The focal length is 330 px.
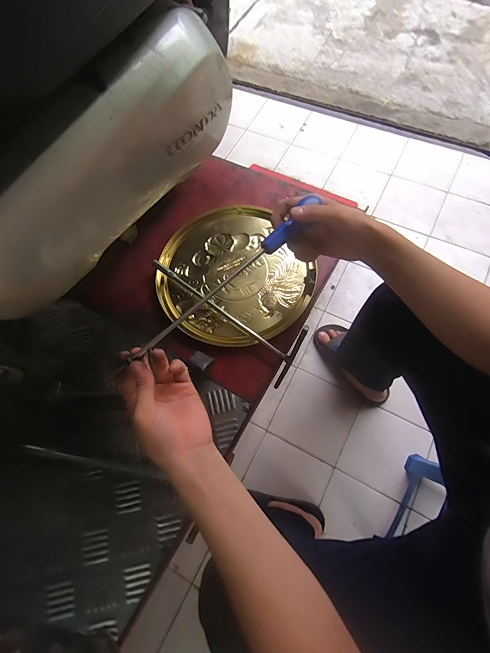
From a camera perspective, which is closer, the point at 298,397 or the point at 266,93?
the point at 298,397

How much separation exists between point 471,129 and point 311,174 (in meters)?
0.63

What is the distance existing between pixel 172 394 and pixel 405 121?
144.6cm

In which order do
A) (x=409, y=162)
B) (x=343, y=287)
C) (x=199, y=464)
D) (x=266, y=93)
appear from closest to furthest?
(x=199, y=464), (x=343, y=287), (x=409, y=162), (x=266, y=93)

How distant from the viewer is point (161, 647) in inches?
29.05

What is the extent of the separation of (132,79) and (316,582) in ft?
1.58

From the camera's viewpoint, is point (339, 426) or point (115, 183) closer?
point (115, 183)

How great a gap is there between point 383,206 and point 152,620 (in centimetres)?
132.0

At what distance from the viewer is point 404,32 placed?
4.755 ft

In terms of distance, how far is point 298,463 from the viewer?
0.85 meters

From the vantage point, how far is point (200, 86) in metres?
0.30

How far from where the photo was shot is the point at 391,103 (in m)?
1.32

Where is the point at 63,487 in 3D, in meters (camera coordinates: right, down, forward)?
(-0.248, 0.220, 0.450)

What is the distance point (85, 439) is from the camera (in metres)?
0.47

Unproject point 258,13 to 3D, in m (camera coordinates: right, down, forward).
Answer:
(0.063, -1.471, 1.551)

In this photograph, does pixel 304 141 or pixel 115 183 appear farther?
pixel 304 141

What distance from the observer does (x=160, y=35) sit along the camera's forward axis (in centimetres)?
26.8

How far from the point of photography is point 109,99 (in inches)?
9.74

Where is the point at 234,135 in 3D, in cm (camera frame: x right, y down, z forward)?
(-4.0, -73.1, 125.9)

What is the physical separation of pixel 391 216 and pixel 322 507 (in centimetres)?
90.5

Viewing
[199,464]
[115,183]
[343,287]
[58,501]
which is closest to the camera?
[115,183]

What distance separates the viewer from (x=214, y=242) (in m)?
0.57

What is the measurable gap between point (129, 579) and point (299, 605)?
8.69 inches
